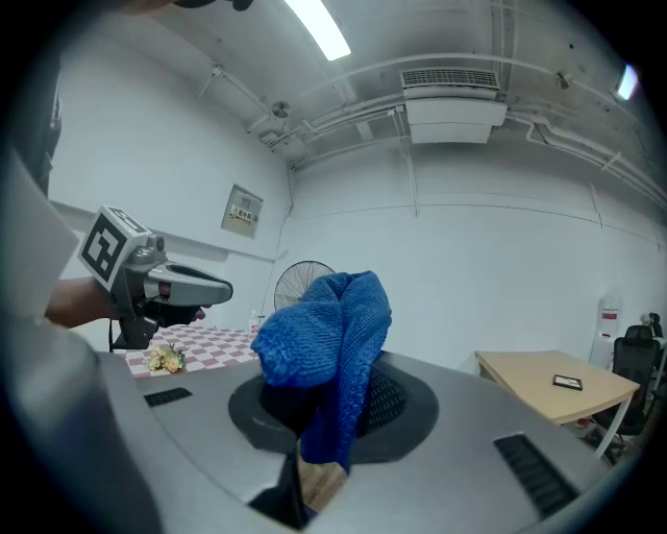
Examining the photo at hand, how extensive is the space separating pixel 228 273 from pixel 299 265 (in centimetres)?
93.2

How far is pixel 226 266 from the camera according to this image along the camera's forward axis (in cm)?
159.5

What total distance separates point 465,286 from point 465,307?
19.4 cm

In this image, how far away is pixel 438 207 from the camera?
1413mm

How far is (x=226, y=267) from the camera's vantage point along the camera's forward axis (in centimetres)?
159.6

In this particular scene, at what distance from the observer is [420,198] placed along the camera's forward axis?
150.3cm

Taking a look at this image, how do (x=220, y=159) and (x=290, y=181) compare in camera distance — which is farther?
(x=290, y=181)

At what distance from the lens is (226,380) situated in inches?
2.10

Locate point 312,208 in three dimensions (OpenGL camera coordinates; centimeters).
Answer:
(-34.0, 79.6, -209.8)

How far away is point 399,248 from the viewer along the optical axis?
1542 mm

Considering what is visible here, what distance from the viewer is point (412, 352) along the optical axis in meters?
1.34

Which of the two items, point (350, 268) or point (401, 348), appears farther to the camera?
point (350, 268)

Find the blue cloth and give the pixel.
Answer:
[331,343]

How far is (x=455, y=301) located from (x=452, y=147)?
5.870 feet

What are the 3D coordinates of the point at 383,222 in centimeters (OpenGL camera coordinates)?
(50.7, 46.7, -165.2)

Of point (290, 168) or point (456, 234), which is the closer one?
point (456, 234)

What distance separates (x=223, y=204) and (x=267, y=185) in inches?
27.91

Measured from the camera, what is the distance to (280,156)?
80.98 inches
